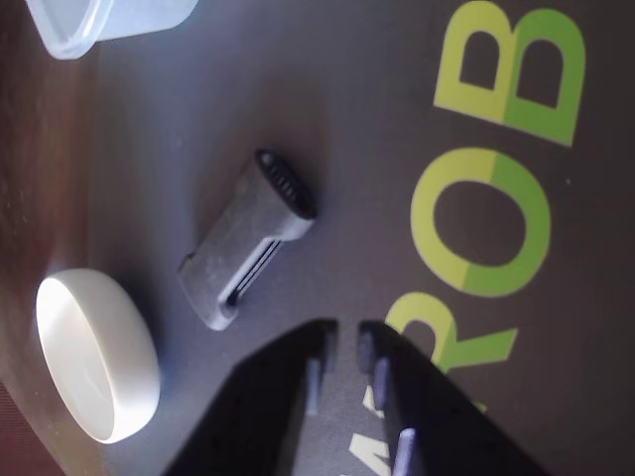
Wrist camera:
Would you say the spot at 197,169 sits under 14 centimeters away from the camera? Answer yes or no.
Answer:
no
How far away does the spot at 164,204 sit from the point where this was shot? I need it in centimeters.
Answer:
Somewhere near 23.1 centimeters.
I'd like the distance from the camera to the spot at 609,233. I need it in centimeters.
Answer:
The camera is 9.3 centimeters from the spot at 609,233.
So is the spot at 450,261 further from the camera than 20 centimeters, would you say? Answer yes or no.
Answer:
no
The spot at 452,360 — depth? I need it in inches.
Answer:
5.4 inches.
